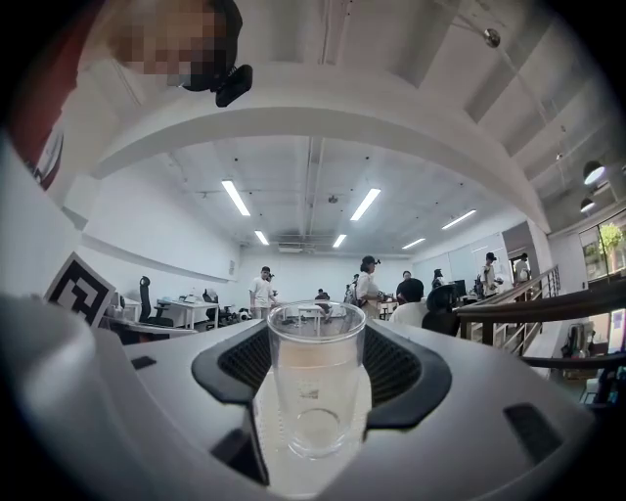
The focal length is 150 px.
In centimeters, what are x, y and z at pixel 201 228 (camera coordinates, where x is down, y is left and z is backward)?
(-52.8, 313.8, -339.0)

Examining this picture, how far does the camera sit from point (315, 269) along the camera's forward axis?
6090 millimetres

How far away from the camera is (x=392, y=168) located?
2837 millimetres

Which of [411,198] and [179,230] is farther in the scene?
[411,198]

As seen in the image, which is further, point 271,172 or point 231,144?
point 271,172

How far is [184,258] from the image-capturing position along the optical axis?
2803 mm

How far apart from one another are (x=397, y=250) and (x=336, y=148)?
5.381 metres

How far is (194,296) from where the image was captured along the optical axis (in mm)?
2583

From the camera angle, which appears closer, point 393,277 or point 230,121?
point 230,121

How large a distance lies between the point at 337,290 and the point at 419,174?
4877 mm

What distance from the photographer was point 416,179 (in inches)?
120.15

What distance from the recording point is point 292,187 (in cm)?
323.3

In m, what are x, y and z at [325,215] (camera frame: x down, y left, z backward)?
(-1.042, -0.267, -4.701)

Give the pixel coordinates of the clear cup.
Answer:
(316, 383)

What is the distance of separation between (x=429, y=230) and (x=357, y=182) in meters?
4.387

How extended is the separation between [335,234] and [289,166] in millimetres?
3796

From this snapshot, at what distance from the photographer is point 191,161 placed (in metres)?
2.141

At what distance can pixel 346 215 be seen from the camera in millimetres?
4733
